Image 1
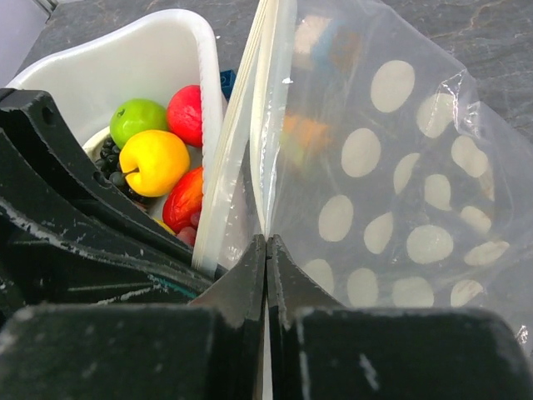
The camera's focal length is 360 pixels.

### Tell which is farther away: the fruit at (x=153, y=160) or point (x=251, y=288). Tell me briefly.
The fruit at (x=153, y=160) lies farther out.

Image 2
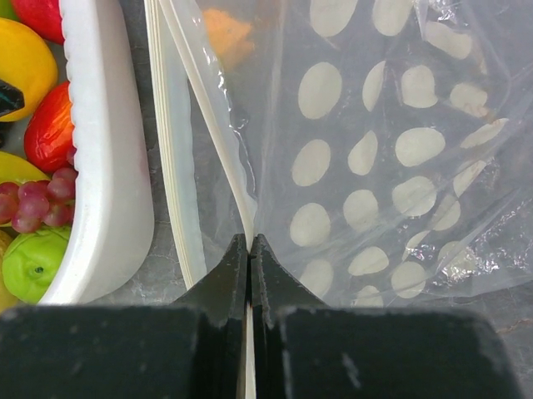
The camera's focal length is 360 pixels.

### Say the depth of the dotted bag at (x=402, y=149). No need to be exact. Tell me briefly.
The depth is 0.30 m.

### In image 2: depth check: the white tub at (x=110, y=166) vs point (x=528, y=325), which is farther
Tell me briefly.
I think point (x=528, y=325).

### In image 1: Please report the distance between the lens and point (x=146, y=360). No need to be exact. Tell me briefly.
Its depth is about 0.03 m.

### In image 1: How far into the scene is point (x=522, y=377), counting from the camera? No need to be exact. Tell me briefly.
That's 0.03 m.

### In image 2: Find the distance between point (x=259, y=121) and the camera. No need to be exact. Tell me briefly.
The depth is 0.31 m.

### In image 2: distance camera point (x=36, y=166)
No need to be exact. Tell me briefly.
Looks like 0.28 m.

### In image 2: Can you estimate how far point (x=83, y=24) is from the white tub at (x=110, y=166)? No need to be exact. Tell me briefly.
Roughly 0.07 m in a straight line.

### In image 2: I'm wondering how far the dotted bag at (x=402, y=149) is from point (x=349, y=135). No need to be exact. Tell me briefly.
The distance is about 0.04 m.

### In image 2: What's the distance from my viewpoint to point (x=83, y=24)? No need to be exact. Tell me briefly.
Roughly 0.17 m.

